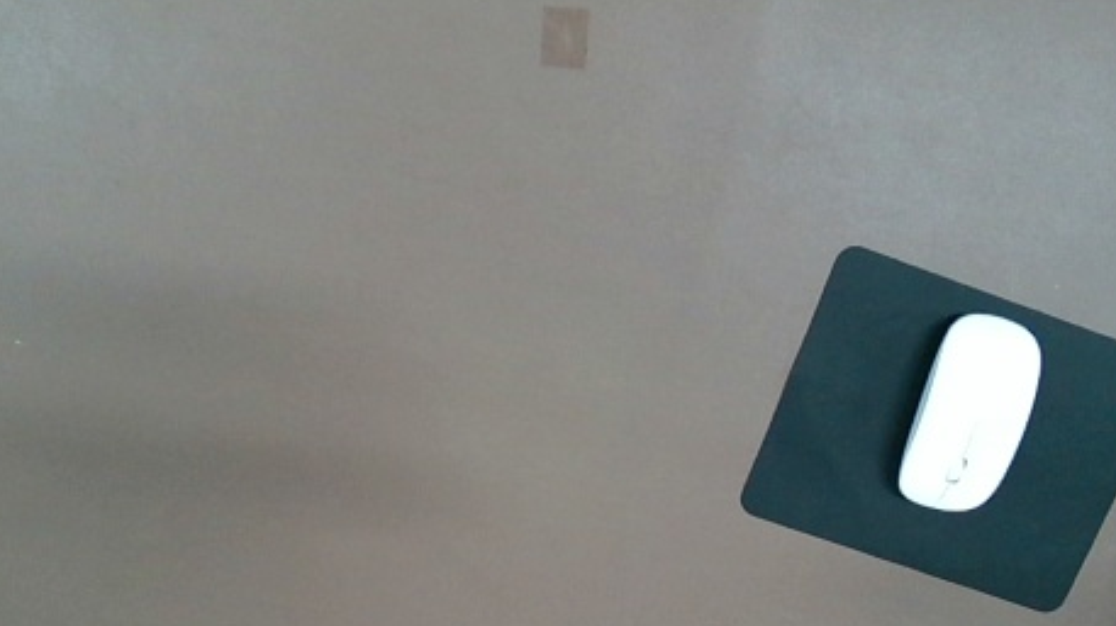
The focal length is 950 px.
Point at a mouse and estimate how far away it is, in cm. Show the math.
Pixel: (966, 412)
Edge pixels: (939, 509), (1005, 321)
Size in pixels = sqrt((1005 - 939)^2 + (509 - 321)^2) = 199 px
Actual size: about 11.0 cm
Distance from the camera = focal length * actual size / size in pixels = 950 * 11.0 / 199 = 52.5 cm
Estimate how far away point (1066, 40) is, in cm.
49.0
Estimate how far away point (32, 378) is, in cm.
53.3
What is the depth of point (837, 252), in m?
0.516
